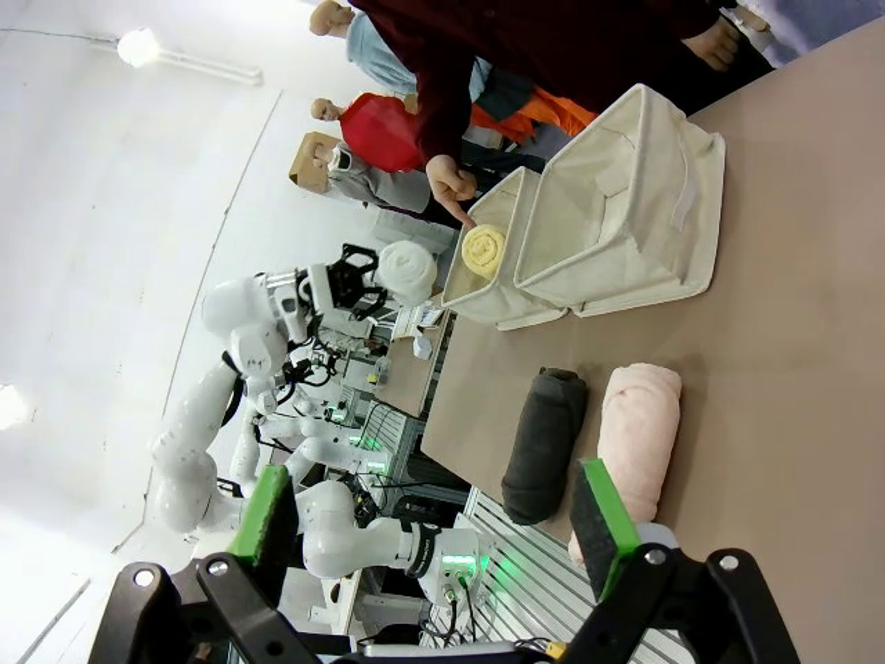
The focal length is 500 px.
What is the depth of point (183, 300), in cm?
418.2
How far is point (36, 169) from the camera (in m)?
3.576
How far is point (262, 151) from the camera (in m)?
4.387
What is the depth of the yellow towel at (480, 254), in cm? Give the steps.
Real size ≈ 7.8 cm
Edges: (475, 272), (490, 226)
Size in the image = √((490 - 475)² + (272 - 226)²) = 48 px
Distance from the camera = focal length · real size / size in the image = 500 · 7.8 / 48 = 81.2 cm
